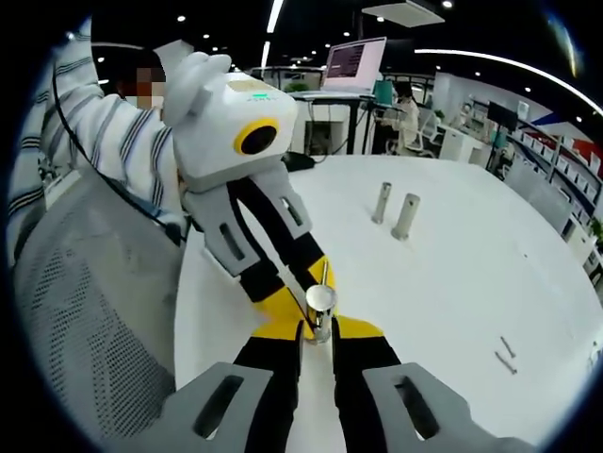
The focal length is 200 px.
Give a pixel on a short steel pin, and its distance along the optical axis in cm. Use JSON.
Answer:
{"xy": [320, 304], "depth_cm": 11.4}

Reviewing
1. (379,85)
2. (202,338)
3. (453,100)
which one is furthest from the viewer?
(453,100)

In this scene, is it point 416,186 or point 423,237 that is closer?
point 423,237

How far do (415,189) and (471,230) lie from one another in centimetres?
15.6

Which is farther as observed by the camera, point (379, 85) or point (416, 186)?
point (379, 85)

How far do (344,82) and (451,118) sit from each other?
4907 millimetres

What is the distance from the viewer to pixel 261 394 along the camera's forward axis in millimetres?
47

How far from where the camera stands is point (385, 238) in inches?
10.26

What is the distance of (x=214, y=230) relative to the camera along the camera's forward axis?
11.4 cm

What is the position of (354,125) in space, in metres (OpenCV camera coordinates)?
(0.189, -0.458, 0.773)

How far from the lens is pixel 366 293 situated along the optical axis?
0.193 metres

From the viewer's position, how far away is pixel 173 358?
0.131 metres

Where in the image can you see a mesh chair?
(86, 312)

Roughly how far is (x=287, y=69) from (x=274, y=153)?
5.310 meters

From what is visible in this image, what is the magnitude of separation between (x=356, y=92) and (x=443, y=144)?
2.999 meters

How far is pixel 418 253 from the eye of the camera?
9.44 inches

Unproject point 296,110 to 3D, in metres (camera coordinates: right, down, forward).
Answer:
(-0.009, -0.068, 0.100)

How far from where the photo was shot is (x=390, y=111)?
181.1 cm

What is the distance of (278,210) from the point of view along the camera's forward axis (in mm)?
143
